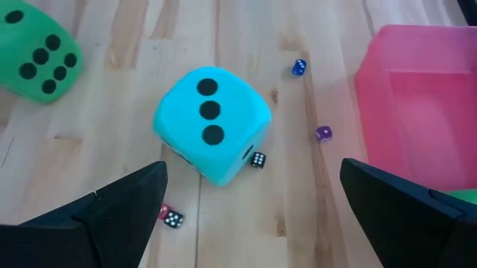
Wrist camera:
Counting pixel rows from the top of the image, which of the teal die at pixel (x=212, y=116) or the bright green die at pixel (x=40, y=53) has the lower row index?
The bright green die.
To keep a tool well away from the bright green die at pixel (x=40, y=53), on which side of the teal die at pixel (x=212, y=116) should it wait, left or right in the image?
Right.
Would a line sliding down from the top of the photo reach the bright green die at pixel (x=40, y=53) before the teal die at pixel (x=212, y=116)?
Yes.
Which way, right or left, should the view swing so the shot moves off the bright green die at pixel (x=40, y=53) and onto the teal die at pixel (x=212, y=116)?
Right.
